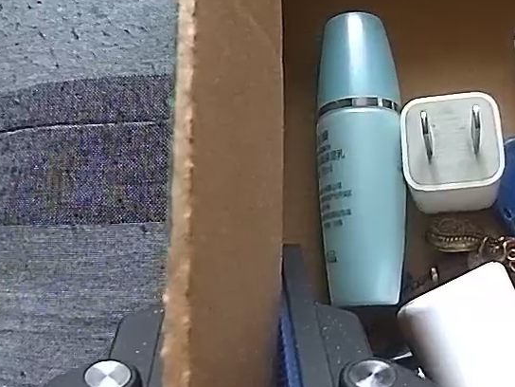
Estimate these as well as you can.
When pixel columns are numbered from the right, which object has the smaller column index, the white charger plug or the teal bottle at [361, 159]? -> the white charger plug
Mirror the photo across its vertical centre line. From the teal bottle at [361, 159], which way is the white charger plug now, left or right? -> left
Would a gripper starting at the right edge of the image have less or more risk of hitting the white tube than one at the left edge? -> more
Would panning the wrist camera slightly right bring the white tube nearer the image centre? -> yes
